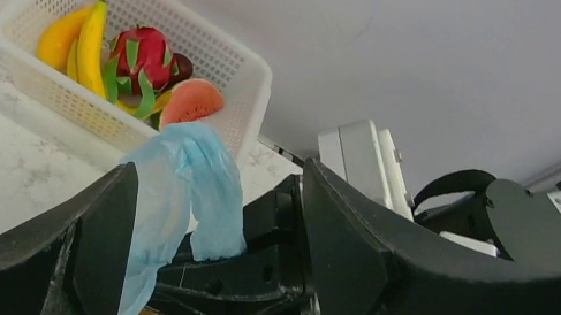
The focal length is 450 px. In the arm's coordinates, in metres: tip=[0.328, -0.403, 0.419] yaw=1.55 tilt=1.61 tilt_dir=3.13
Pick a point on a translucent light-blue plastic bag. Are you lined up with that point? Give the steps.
Translucent light-blue plastic bag: at (186, 167)
Going straight down, the gripper lands: below the image
Error right in the image ~ -0.002 m
Error up in the image ~ 0.014 m
Image right, in the arm's axes = (cos(yaw), sin(yaw)) = (cos(1.55), sin(1.55)) = (0.021, 1.000)
Image up, in the arm's axes = (-sin(yaw), cos(yaw)) = (-1.000, 0.021)
Move = error right * image right + error up * image up = -0.002 * (0.021, 1.000) + 0.014 * (-1.000, 0.021) = (-0.014, -0.002) m
Target = tip + move = (0.328, -0.403) + (-0.014, -0.002) = (0.314, -0.405) m
Length of the move = sqrt((-0.014)**2 + (-0.002)**2) = 0.014 m
Lined up (within 0.02 m)? 0.014 < 0.02, so yes
